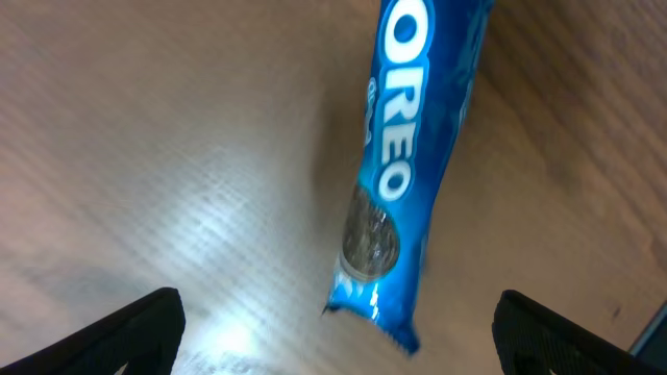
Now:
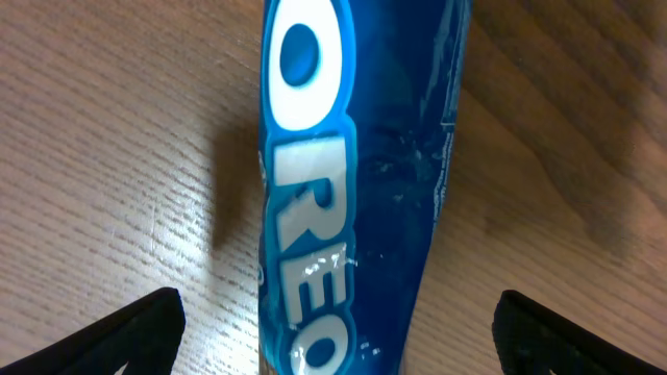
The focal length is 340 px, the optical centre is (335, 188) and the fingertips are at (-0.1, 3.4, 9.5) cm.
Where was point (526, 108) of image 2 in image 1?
[514, 87]
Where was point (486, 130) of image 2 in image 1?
[489, 97]
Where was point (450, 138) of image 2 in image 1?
[470, 81]
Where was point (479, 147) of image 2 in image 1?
[484, 108]
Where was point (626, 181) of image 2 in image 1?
[573, 140]
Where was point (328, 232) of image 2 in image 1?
[409, 114]
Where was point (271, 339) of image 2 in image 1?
[370, 170]
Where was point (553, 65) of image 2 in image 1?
[531, 63]
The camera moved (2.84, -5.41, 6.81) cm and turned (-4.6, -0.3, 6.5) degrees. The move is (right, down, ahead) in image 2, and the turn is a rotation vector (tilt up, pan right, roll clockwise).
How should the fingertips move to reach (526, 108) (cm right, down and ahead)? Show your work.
In image 1: (514, 87)
Lens distortion: small
With the camera's turn undone = (514, 87) rotated by (4.6, 0.3, -6.5) degrees = (507, 36)
Shift in y = 36 − 108 = -72 px
Pixels from centre = 36 − 188 = -152 px
Depth = (focal length × move down − pixels from centre × move ahead) / shift = (340 × (-5.41) − (-152) × 6.81) / (-72) = (-1839.4 − (-1035.12)) / (-72) = -804.28 / (-72) = 11.2 cm
Right of the camera = (x − centre x) × depth / focal length = (526 − 335) × 11.2 / 340 = 6.3 cm
Down from the camera = (y − centre y) × depth / focal length = (108 − 188) × 11.2 / 340 = -2.6 cm
From the fingertips = (right, down, depth) − fingertips = (6.3, -2.6, 11.2) − (-0.1, 3.4, 9.5) = (6.4, -6.0, 1.7) cm
Between the fingers? no
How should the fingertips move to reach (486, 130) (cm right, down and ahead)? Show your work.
In image 1: (489, 97)
Lens distortion: small
With the camera's turn undone = (489, 97) rotated by (4.6, 0.3, -6.5) degrees = (482, 49)
Shift in y = 49 − 130 = -81 px
Pixels from centre = 49 − 188 = -139 px
Depth = (focal length × move down − pixels from centre × move ahead) / shift = (340 × (-5.41) − (-139) × 6.81) / (-81) = (-1839.4 − (-946.59)) / (-81) = -892.81 / (-81) = 11.0 cm
Right of the camera = (x − centre x) × depth / focal length = (486 − 335) × 11.0 / 340 = 4.9 cm
Down from the camera = (y − centre y) × depth / focal length = (130 − 188) × 11.0 / 340 = -1.9 cm
From the fingertips = (right, down, depth) − fingertips = (4.9, -1.9, 11.0) − (-0.1, 3.4, 9.5) = (5.0, -5.3, 1.5) cm
Between the fingers? no
